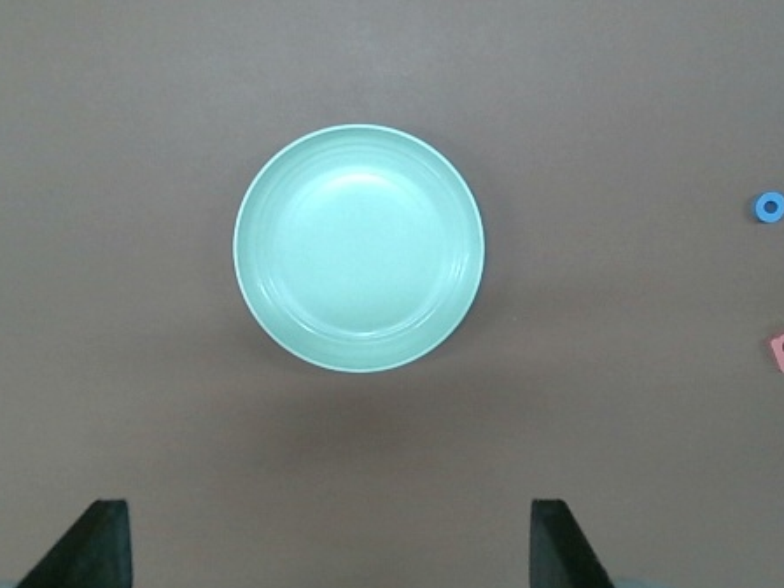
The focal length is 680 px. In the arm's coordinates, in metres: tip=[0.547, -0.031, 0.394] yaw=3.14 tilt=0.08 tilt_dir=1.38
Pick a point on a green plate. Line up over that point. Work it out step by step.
Green plate: at (359, 249)
Going straight down, the gripper lands at: (369, 255)
Gap right in the image ≈ -0.008 m
Gap up in the image ≈ 0.006 m
Image right, in the arm's axes = (cos(yaw), sin(yaw)) = (cos(3.14), sin(3.14)) = (-1.000, 0.002)
Image up, in the arm's axes = (-sin(yaw), cos(yaw)) = (-0.002, -1.000)
Move = gap right × image right + gap up × image up = -0.008 × (-1.000, 0.002) + 0.006 × (-0.002, -1.000) = (0.008, -0.006) m
Target = tip + move = (0.547, -0.031) + (0.008, -0.006) = (0.555, -0.037) m
Length of the move = √(0.008² + (-0.006)²) = 0.010 m
Lined up already (within 0.02 m)? 0.010 < 0.02, so yes
